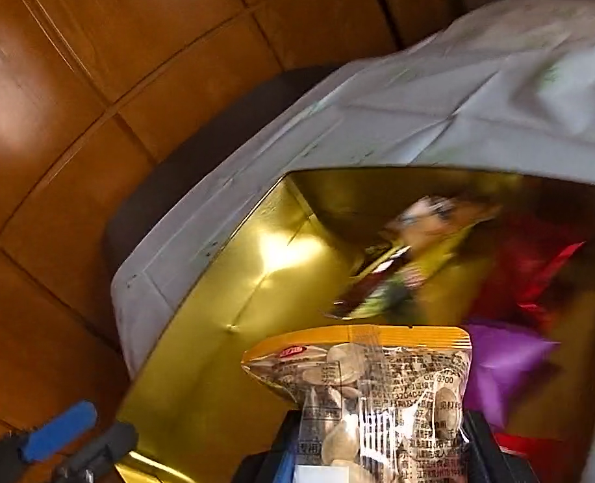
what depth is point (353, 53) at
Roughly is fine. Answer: 1.05 m or so.
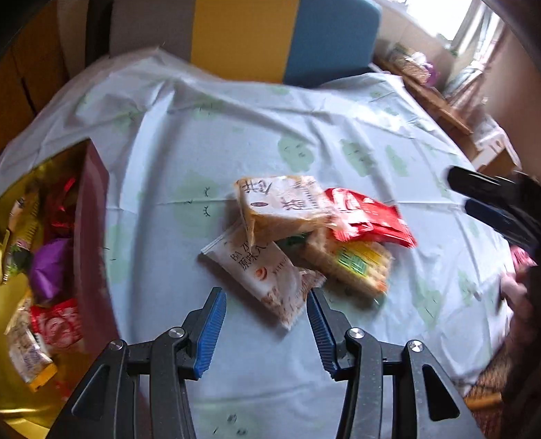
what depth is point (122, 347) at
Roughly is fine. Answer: 0.06 m or so.
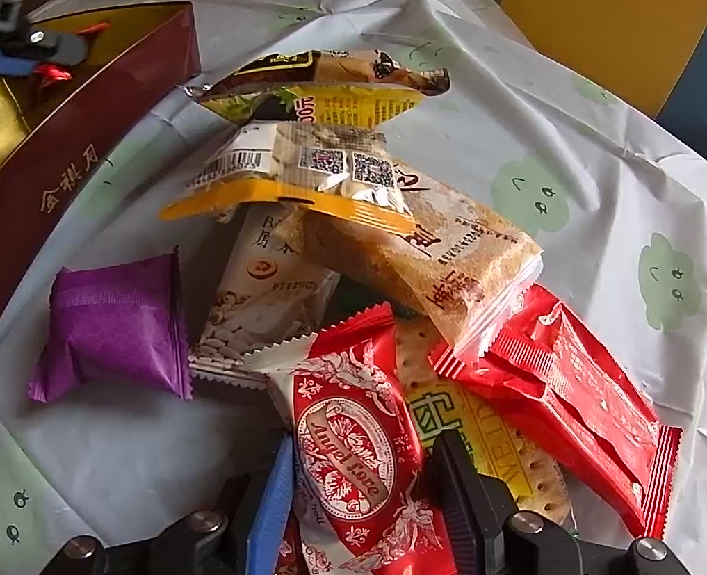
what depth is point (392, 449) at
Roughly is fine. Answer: 0.11 m or so.
